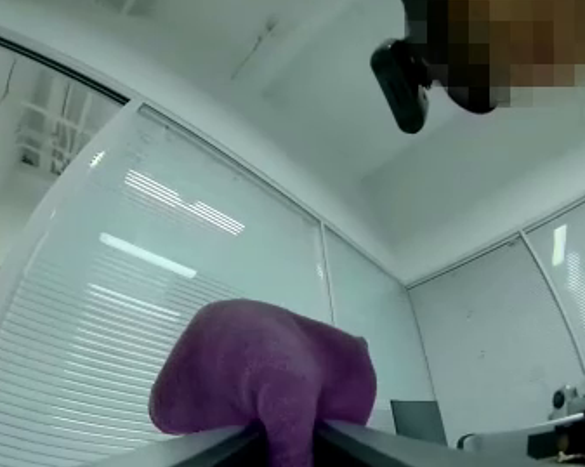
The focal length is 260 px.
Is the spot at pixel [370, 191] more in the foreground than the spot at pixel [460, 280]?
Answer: Nope
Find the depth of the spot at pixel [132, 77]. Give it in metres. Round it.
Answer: 1.2 m
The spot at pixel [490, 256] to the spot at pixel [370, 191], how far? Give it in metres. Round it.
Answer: 1.7 m
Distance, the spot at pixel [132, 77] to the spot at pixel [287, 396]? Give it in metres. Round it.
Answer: 1.7 m
